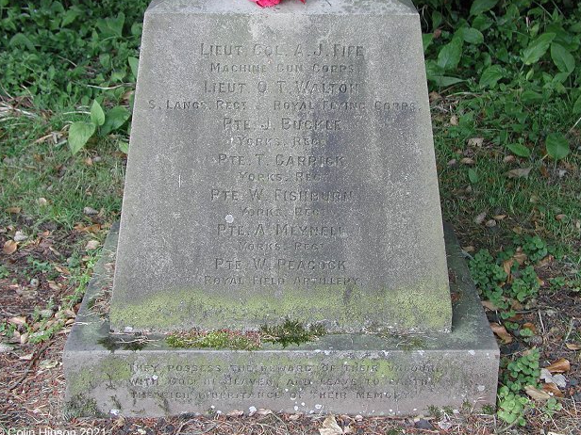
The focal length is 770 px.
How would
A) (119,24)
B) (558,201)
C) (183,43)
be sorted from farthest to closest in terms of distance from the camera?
(119,24)
(558,201)
(183,43)

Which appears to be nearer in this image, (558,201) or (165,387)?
(165,387)

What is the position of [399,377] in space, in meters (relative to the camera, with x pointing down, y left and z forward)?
(0.65, -0.44, 3.10)

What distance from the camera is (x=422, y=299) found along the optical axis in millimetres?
3148

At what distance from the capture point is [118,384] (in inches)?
122

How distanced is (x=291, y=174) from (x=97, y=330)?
105 centimetres

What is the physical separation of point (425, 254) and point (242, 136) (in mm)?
875

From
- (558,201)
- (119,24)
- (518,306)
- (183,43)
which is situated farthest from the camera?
(119,24)

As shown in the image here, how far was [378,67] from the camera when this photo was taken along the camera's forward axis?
2.85 meters

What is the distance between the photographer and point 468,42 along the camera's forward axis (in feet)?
18.1

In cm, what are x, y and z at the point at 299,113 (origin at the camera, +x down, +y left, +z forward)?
(-40, -3, 292)

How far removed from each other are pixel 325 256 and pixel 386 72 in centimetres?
77

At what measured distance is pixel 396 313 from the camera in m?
3.17

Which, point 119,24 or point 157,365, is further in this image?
point 119,24

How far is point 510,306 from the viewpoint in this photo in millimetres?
3769

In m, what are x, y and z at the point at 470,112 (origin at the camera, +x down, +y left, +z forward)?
(-0.70, -1.20, 5.12)

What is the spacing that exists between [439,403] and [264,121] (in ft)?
4.45

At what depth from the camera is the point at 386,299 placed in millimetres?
3150

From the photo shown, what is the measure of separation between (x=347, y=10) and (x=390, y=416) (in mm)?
1635

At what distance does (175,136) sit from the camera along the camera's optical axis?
9.63ft

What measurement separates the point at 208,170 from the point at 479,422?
1.48 m

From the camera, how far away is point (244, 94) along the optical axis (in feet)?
9.50
